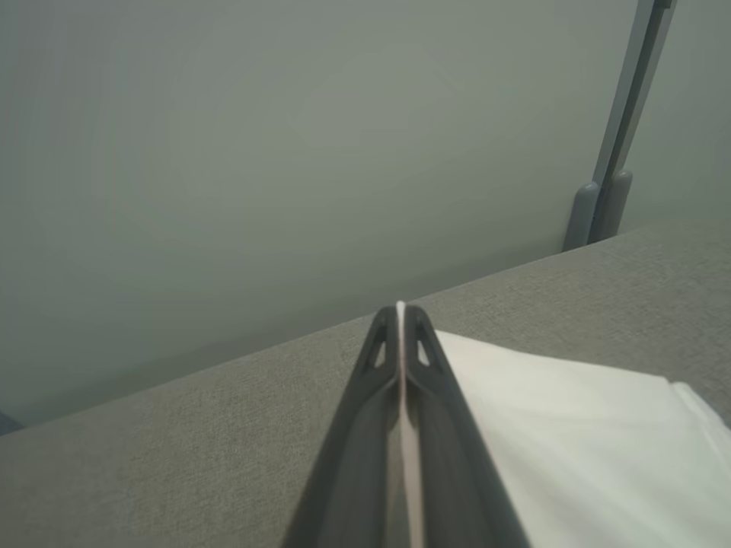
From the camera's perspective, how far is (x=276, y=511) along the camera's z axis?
156mm

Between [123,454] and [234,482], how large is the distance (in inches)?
2.50

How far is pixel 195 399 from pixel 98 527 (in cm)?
6.6

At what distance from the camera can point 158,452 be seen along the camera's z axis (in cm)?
18.7

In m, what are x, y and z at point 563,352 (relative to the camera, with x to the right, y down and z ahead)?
(0.108, 0.043, 0.191)

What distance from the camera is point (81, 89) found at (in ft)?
0.970

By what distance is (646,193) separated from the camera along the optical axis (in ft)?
1.696

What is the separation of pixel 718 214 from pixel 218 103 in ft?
1.369

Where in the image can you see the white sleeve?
(576,426)

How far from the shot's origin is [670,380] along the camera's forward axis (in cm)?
16.6

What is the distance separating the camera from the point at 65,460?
19.2 centimetres

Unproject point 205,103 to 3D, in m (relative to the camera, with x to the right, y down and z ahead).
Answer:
(-0.125, -0.135, 0.314)

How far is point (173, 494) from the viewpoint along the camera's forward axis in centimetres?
16.9

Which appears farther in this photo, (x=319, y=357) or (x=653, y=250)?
(x=653, y=250)

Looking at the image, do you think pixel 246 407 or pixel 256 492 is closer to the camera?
pixel 256 492

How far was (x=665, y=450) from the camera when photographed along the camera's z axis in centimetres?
15.1

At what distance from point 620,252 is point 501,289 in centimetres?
9.6

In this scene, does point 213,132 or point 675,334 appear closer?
point 675,334
